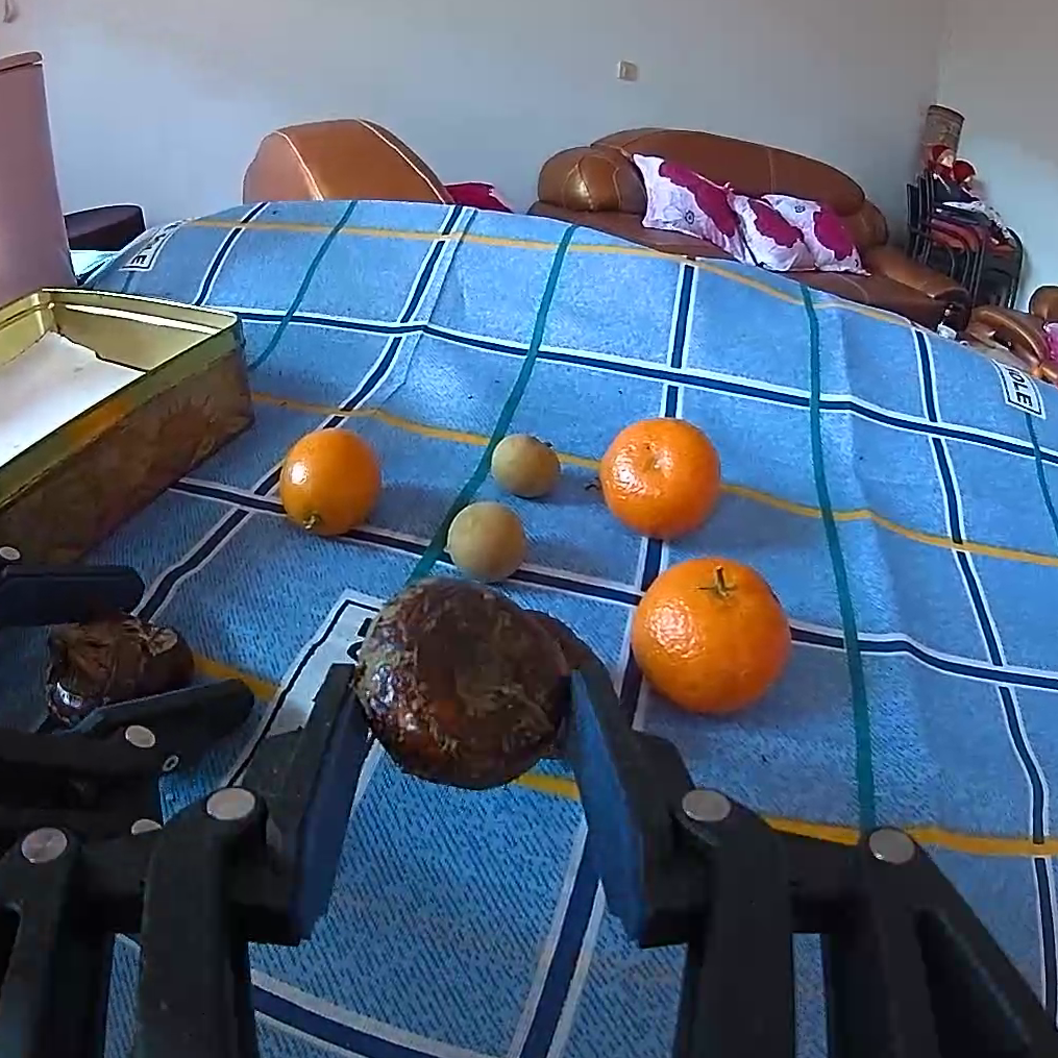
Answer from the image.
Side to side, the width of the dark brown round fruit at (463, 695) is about 38 mm.
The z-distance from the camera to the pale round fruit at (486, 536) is 209 mm.
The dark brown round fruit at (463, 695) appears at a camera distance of 103 mm.
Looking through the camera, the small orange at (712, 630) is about 163 mm away.
